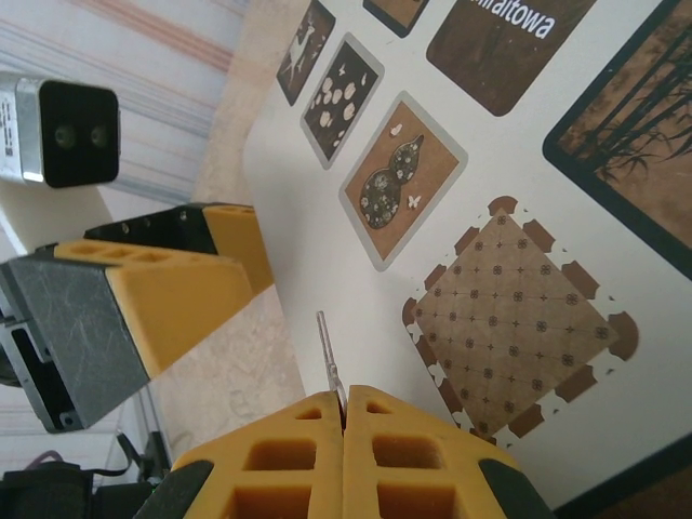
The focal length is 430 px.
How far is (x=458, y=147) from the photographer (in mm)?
97

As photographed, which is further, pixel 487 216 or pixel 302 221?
pixel 302 221

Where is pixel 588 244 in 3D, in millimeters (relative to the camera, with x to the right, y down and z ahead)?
(40, -2, 69)

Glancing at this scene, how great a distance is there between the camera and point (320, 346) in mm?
131

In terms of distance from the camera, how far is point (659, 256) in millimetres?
61

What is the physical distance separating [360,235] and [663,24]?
78 millimetres

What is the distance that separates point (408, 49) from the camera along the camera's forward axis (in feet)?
0.399

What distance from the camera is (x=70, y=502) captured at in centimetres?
38.4

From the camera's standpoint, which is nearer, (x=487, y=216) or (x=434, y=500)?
(x=434, y=500)

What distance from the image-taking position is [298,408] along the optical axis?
0.082 m

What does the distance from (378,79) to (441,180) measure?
50mm

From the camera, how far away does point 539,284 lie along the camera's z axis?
7.5 cm

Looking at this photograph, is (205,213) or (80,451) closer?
(205,213)

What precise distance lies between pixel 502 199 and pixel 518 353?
1.18 inches

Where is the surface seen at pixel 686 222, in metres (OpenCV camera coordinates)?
(0.048, -0.005, 0.059)

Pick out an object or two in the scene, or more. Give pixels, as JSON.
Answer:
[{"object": "key", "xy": [328, 349]}]

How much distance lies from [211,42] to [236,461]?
0.701 metres

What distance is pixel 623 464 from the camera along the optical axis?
6.0 cm
